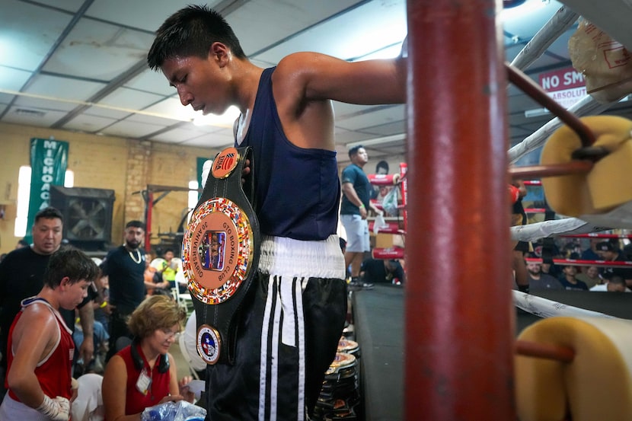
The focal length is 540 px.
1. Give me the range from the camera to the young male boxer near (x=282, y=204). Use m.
Roughly 1.200 m.
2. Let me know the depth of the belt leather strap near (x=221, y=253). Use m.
Roughly 1.173 m.
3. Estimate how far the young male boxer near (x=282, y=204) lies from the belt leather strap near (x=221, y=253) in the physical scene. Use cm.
Roughly 16.9 cm.
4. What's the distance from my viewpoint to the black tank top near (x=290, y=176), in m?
Roughly 1.191 m.
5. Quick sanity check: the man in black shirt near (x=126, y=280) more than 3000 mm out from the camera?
Yes.
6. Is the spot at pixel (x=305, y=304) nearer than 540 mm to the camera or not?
No.
